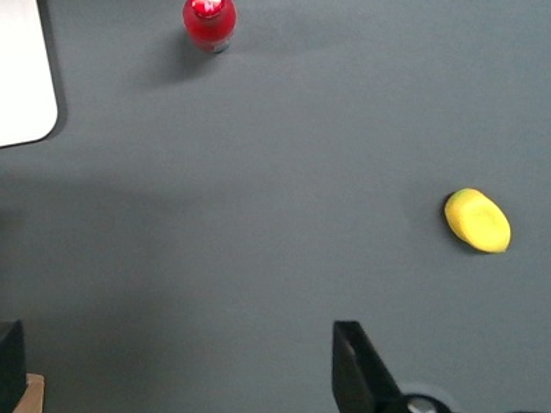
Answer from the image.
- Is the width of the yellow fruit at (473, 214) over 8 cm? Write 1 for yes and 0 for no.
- 0
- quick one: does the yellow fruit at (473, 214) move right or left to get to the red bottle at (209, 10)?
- Left
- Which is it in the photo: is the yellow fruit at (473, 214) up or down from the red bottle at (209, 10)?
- Down
